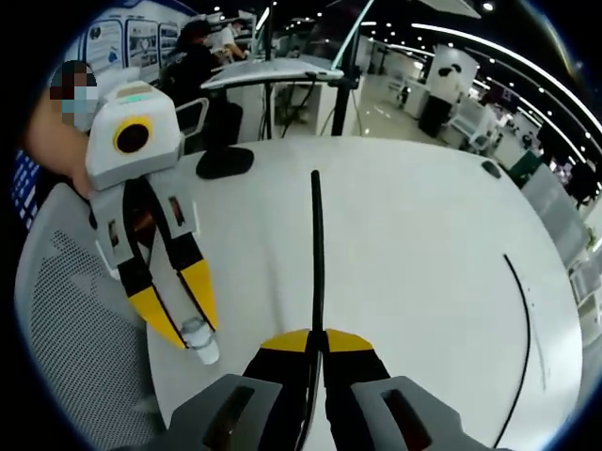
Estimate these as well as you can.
Work out how far point (x=387, y=108) is from the camera's viewpoint. (Unit: cm)
309.4
Check which of point (x=298, y=273) and point (x=382, y=394) is farther from the camera.
point (x=298, y=273)
How far away does point (x=335, y=165) sit from the point where this was shot? (Unit: cm)
33.1
Point (x=150, y=262) — depth? (Unit: cm)
19.6
Measure the straight-line distance from point (x=298, y=273) to point (x=366, y=307). (Unit: cm)
7.9
